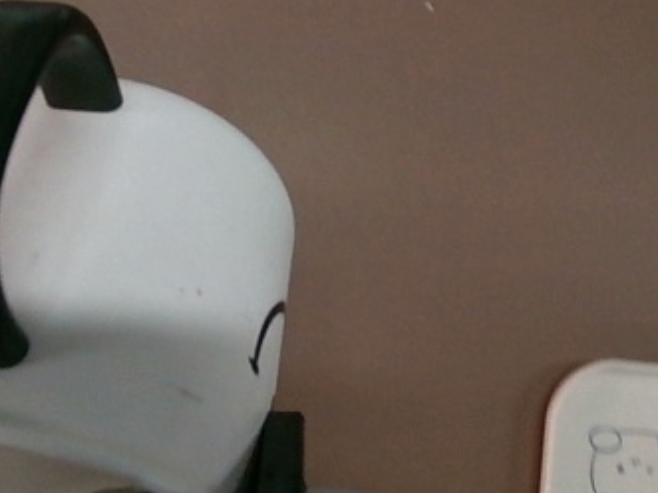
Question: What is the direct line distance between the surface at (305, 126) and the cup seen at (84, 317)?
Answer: 26.9cm

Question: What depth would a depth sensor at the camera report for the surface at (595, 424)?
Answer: 41.1cm

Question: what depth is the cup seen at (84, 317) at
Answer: 11.7cm

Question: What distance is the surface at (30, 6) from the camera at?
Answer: 10.7cm

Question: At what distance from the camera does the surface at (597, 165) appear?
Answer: 41.4cm

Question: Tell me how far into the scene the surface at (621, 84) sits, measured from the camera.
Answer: 41.8cm

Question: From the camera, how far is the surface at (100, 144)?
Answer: 13.6cm

